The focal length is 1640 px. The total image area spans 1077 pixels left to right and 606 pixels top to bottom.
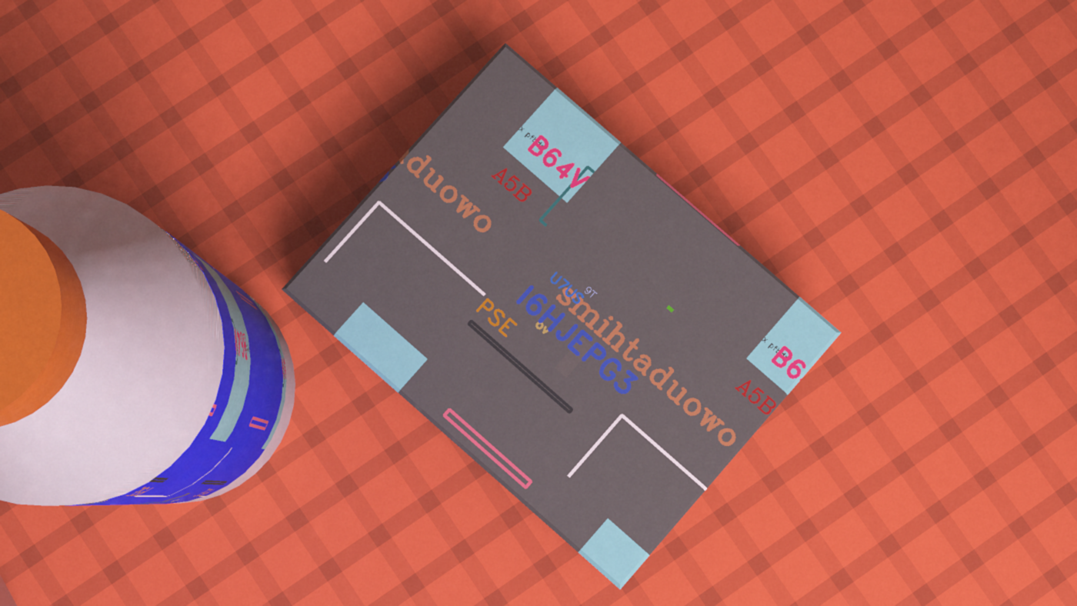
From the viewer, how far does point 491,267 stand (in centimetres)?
34.2

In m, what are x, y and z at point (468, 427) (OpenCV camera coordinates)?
(-0.014, 0.026, 0.338)

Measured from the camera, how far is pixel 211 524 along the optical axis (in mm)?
362

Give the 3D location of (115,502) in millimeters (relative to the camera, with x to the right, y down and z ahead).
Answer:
(-74, 35, 286)

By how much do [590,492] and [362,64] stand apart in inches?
4.44

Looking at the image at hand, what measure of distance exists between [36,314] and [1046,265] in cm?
23.9

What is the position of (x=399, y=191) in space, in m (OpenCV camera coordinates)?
(-0.029, -0.023, 0.343)

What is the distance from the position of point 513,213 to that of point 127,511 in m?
0.11

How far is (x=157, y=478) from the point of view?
276 millimetres

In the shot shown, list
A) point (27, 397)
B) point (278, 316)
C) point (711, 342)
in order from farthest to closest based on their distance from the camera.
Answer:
point (278, 316) → point (711, 342) → point (27, 397)

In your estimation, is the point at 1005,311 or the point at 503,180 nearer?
the point at 503,180

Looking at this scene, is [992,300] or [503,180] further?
[992,300]

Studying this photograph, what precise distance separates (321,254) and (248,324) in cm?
3.7

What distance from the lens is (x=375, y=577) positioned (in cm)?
36.1

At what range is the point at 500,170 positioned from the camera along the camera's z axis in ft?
1.13

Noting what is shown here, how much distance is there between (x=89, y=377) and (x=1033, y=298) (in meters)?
0.22

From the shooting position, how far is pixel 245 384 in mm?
300

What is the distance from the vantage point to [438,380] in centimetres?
33.9

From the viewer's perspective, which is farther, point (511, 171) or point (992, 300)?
point (992, 300)

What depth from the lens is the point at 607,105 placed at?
0.38 metres

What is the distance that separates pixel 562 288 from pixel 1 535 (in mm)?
136

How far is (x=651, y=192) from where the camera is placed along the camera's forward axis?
34.4 cm

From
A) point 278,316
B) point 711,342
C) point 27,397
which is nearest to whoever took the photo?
point 27,397
